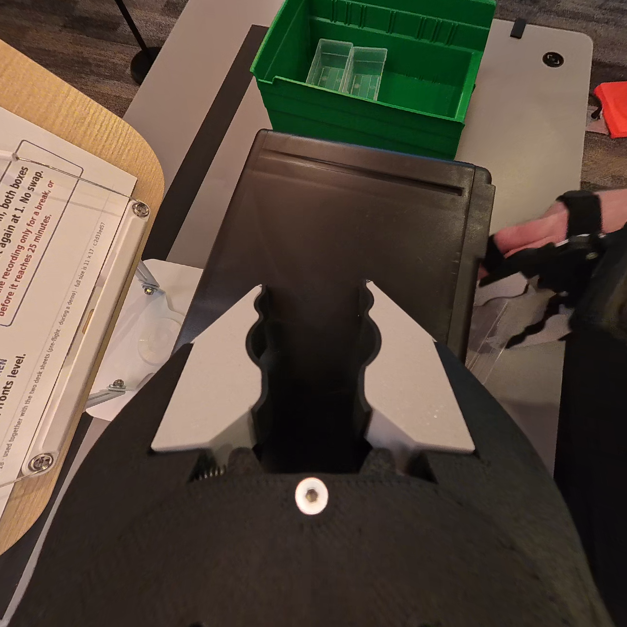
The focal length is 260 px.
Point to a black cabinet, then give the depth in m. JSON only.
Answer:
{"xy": [356, 231], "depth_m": 0.161}

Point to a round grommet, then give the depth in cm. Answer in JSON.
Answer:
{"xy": [553, 59], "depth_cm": 46.1}

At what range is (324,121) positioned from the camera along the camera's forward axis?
38.2 cm

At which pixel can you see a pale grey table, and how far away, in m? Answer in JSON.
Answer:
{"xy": [529, 112], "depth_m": 0.436}

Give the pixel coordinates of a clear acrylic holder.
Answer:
(71, 305)

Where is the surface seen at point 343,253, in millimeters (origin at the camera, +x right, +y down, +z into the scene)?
(18, -36, 158)

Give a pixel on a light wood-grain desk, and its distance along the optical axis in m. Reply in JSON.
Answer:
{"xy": [85, 125], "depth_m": 0.207}

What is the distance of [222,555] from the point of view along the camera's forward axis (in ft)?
0.14

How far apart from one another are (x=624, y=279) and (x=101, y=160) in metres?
0.39

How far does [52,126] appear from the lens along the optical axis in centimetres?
19.4

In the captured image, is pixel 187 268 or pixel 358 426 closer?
pixel 358 426

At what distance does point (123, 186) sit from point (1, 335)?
13.6 centimetres

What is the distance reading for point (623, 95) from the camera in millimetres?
1221

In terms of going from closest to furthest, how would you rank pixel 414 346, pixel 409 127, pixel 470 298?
1. pixel 414 346
2. pixel 470 298
3. pixel 409 127

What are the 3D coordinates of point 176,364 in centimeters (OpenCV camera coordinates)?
(-4.3, 1.6, 8.3)

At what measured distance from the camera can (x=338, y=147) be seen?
176 millimetres

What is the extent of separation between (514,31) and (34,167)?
750mm

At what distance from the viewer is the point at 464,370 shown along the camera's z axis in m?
0.08

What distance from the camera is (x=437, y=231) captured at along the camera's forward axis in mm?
160

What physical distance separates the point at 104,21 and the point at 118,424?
8.127ft

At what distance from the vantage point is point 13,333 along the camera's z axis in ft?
0.58

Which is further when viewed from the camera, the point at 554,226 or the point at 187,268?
the point at 187,268

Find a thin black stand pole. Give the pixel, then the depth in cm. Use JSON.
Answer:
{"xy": [130, 24], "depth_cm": 118.9}
